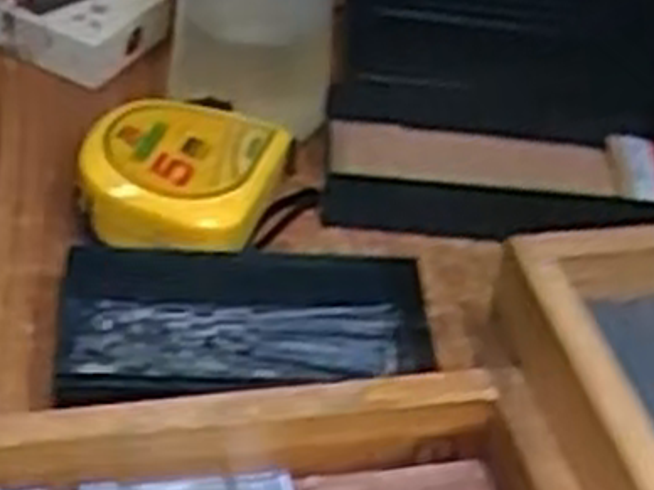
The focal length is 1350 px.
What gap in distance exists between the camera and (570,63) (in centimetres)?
54.3

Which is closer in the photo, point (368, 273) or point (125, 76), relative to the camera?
point (368, 273)

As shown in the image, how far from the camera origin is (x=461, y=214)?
509 millimetres

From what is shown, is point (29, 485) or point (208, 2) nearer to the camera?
point (29, 485)

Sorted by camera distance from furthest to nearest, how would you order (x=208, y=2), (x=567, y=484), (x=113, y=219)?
1. (x=208, y=2)
2. (x=113, y=219)
3. (x=567, y=484)

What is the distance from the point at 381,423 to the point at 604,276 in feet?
0.28

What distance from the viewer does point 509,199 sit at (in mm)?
505

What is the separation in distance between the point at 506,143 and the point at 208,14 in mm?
132

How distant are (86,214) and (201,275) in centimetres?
5.3

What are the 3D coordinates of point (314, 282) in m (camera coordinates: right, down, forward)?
(-0.004, 0.013, 0.470)

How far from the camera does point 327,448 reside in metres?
0.41

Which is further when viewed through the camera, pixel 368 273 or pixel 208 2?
pixel 208 2

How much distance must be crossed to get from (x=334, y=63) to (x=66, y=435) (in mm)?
213

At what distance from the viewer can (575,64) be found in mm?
544

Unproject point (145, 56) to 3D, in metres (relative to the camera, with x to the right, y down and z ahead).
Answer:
(-0.077, -0.081, 0.572)

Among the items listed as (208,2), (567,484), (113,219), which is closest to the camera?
(567,484)

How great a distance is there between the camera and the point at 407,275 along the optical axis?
1.547ft

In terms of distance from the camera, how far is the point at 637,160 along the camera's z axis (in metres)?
0.54

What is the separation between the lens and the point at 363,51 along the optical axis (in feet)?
1.74

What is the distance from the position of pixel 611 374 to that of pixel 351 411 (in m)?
0.08

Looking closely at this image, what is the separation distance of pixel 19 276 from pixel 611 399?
8.45 inches

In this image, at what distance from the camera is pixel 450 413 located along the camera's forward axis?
41.4 cm

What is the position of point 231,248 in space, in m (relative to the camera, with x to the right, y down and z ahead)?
(-0.033, 0.001, 0.465)
